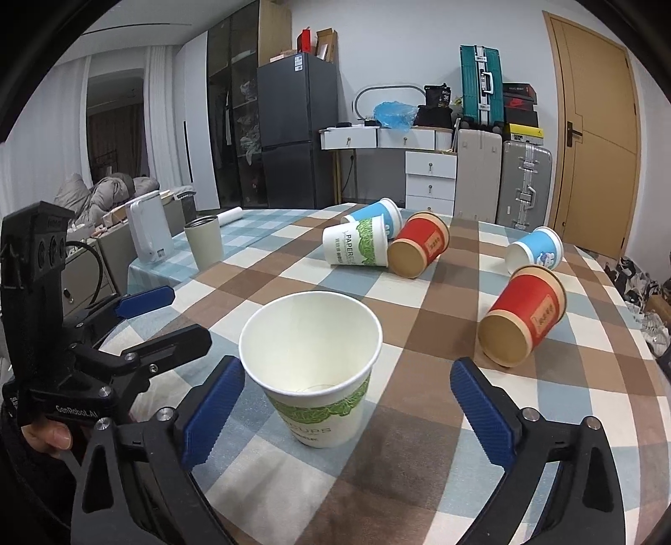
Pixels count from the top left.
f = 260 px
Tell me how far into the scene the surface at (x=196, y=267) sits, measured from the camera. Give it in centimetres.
63.1

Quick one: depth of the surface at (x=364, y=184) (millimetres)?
2377

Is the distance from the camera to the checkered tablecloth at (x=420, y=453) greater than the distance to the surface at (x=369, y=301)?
No.

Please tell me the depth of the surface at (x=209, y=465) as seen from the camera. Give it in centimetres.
13.4

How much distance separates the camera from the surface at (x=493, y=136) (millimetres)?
1300

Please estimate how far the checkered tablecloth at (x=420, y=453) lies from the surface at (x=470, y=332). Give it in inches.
5.8

